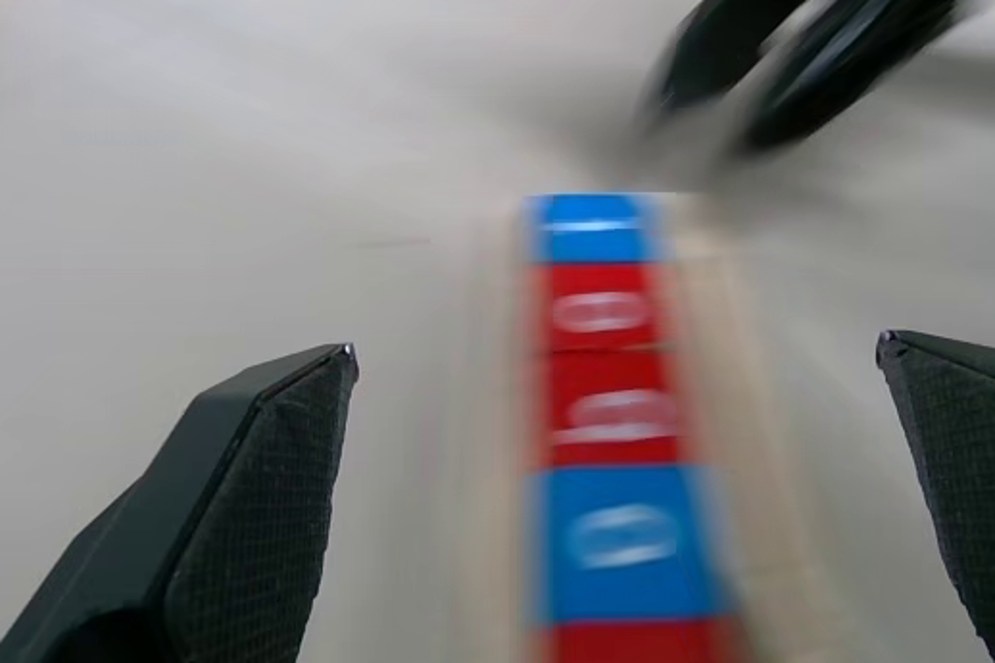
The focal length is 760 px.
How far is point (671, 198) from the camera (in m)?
0.23
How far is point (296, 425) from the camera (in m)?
0.08
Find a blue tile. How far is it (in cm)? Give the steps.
Pixel: (623, 554)
Edge pixels: (537, 545), (706, 541)
Size in the image = √((706 − 537)² + (545 − 541)²) = 169 px
True size ≈ 3.2 cm
Depth = focal length × true size / size in the image = 760 × 3.2 / 169 = 14.4 cm
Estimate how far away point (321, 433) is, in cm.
9.0
